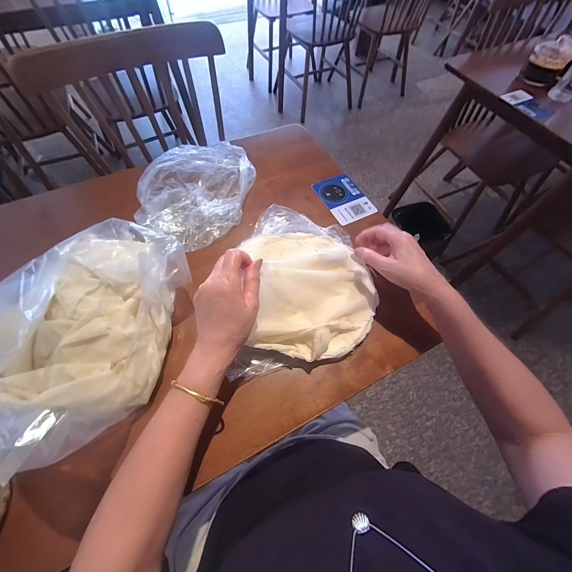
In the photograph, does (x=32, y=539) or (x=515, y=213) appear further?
(x=515, y=213)

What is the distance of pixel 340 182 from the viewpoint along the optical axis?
1.846ft

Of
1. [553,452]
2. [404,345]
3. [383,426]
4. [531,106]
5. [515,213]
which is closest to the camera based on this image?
[553,452]

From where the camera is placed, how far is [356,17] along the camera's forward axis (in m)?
1.689

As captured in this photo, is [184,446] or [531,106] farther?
[531,106]

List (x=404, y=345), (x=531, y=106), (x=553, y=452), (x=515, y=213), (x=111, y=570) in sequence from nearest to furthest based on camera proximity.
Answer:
(x=111, y=570), (x=553, y=452), (x=404, y=345), (x=531, y=106), (x=515, y=213)

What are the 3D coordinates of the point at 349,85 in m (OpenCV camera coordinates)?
(0.501, -1.577, 2.038)

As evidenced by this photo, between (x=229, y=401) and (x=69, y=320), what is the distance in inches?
8.73

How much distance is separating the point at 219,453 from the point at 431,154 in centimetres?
142.8

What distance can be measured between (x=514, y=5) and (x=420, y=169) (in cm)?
65.1

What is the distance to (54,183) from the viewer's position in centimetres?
163.9

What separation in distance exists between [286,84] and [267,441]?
2389 mm

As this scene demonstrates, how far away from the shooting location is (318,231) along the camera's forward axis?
470mm

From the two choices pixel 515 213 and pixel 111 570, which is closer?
pixel 111 570

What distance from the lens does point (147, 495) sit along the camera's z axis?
0.233 m

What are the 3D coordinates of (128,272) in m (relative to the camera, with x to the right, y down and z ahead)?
(-0.214, -0.018, 0.352)

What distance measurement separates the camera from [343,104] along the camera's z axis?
2.225m

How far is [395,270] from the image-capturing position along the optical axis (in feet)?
1.143

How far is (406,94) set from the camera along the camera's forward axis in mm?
2232

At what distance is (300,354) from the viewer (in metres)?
0.362

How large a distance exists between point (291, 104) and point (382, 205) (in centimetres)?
113.8

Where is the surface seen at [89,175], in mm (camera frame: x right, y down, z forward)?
(-1291, -725, 1709)

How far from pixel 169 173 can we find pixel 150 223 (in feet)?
0.498
